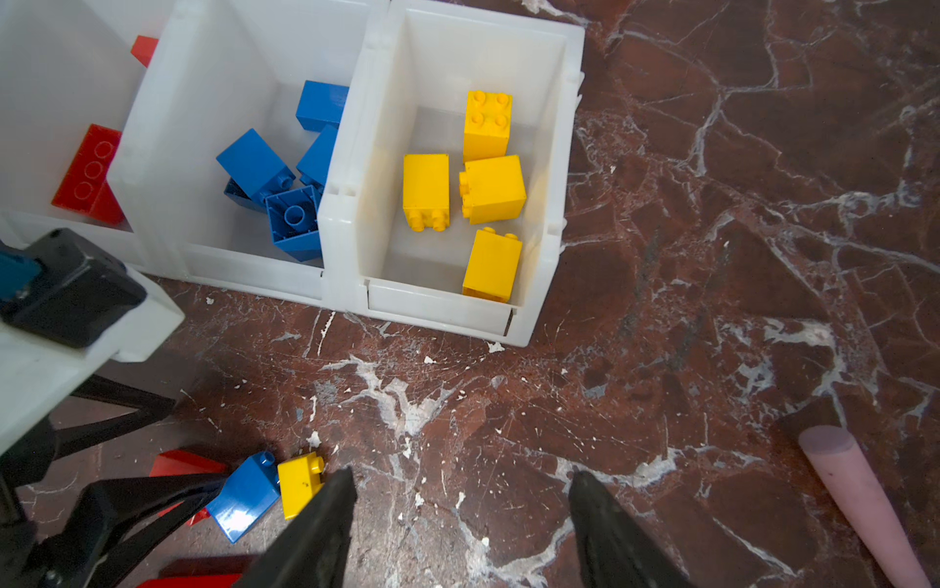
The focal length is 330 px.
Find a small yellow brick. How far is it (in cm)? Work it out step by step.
Position in the image: (426, 192)
Endpoints: (403, 193), (449, 193)
Span in the image = 449 - 403 = 46 px
Real span ≈ 3.2 cm
Distance = focal length · real span / span in the image = 330 · 3.2 / 46 = 23.0 cm
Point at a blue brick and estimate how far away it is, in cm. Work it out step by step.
Position in the image: (249, 160)
Endpoints: (234, 142), (277, 192)
Span in the image = √((277 - 234)² + (192 - 142)²) = 66 px
Real span ≈ 4.4 cm
Distance = focal length · real span / span in the image = 330 · 4.4 / 66 = 22.0 cm
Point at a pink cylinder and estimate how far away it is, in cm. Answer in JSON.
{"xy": [830, 448], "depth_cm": 20.3}
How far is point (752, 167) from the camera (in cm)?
27.0
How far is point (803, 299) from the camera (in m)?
0.250
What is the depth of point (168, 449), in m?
0.233
